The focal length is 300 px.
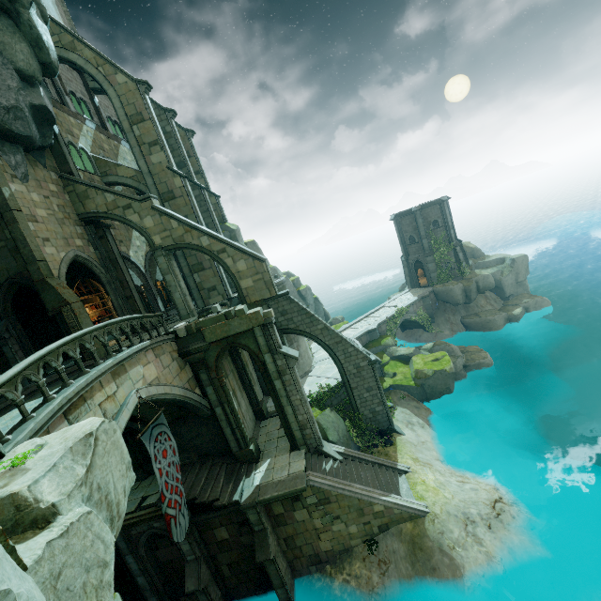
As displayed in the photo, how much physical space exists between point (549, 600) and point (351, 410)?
11.9 m

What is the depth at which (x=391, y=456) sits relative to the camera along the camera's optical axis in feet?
59.3

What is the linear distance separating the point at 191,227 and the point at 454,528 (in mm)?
20233

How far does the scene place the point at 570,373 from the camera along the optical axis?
30.7 meters

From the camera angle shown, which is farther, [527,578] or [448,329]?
[448,329]

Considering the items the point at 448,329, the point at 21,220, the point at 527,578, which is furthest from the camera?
the point at 448,329

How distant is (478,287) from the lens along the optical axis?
3503 cm

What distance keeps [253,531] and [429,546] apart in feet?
25.8

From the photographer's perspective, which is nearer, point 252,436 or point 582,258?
point 252,436

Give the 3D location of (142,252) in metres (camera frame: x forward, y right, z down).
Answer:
(23.30, -12.27, -3.75)

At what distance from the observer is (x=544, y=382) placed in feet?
87.7

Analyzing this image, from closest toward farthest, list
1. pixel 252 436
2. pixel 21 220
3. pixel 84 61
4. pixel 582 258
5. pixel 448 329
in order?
1. pixel 21 220
2. pixel 252 436
3. pixel 84 61
4. pixel 448 329
5. pixel 582 258

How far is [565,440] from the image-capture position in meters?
23.0

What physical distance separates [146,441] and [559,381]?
3292cm

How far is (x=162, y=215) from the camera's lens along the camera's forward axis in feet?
57.7

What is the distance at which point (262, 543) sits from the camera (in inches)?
517

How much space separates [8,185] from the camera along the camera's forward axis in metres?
13.9

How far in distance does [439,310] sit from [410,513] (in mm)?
25894

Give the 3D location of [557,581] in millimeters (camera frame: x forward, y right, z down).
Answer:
(11641, 9949, 10895)

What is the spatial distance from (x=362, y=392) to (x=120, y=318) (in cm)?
1453

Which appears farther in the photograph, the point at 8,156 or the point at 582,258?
the point at 582,258

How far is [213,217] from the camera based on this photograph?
25.9 metres

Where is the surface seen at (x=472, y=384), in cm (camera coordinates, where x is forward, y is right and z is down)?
(2566, 1471, 718)
